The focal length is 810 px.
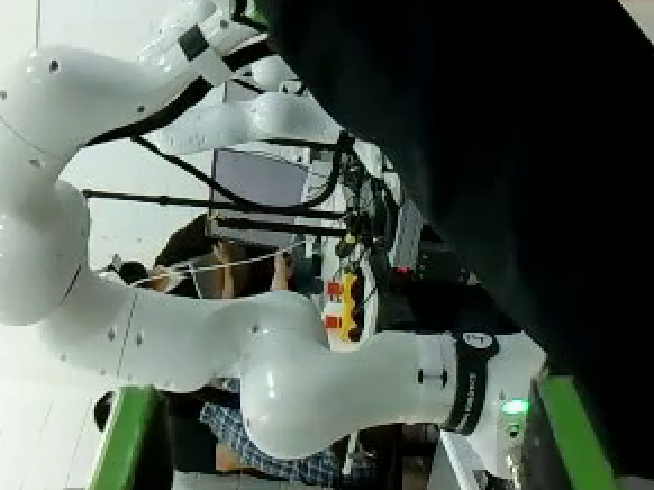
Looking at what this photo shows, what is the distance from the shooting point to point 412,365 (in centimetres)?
92.4

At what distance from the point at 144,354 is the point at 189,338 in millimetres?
54

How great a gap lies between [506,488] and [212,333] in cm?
44.8

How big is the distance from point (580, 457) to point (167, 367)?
814 mm

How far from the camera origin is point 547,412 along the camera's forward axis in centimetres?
12.8

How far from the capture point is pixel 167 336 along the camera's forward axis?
0.887m

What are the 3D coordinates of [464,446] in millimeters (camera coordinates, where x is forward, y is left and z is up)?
(1188, -206, -304)

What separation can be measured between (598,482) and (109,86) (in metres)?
0.641

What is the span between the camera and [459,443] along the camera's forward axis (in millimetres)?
1189

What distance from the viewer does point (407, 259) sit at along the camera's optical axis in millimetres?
2064

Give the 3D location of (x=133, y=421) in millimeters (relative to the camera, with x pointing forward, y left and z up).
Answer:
(133, 33, -30)

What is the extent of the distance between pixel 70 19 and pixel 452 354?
3.737 meters

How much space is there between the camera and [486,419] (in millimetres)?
924

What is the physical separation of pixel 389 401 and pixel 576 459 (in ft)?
2.671

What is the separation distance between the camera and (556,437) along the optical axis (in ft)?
0.398

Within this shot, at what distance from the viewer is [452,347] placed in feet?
3.098

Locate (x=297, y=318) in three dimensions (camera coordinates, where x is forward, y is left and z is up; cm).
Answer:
(96.6, 3.5, -8.7)

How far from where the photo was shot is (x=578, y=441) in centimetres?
11.9
